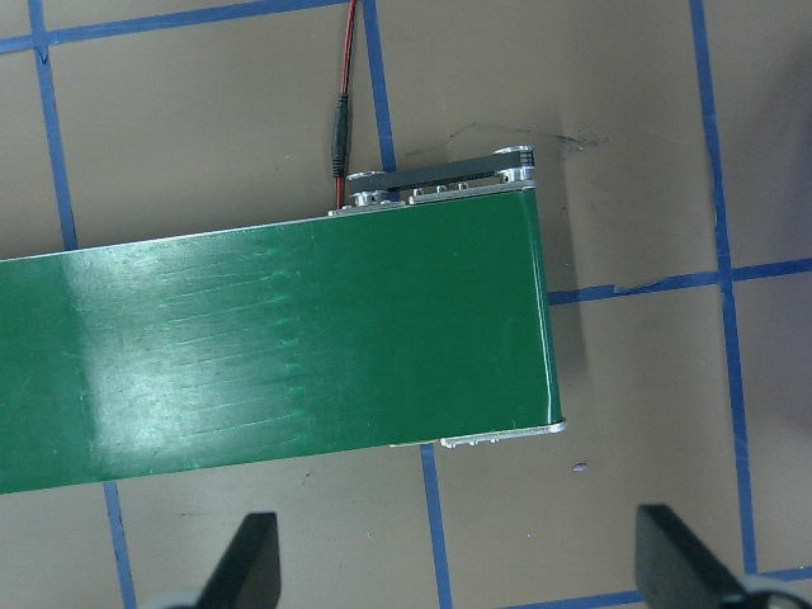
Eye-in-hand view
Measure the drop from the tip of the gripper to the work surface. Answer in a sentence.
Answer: The tips are 28.0 cm up.
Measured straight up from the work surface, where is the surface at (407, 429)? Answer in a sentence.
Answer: Its height is 6.9 cm.
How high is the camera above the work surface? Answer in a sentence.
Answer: The camera is at 43.5 cm.
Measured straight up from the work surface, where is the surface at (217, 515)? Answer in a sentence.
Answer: Its height is 0.0 cm.
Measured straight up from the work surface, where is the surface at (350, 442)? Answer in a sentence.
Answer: Its height is 6.9 cm.
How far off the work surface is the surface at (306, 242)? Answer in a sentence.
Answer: Its height is 6.5 cm.
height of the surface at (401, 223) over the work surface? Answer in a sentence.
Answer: Its height is 6.6 cm.
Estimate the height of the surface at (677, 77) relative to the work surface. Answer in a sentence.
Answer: Its height is 0.0 cm.
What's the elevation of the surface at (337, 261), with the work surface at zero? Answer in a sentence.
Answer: Its height is 6.5 cm.
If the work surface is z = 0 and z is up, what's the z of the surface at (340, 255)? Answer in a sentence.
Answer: It's 6.5 cm up.
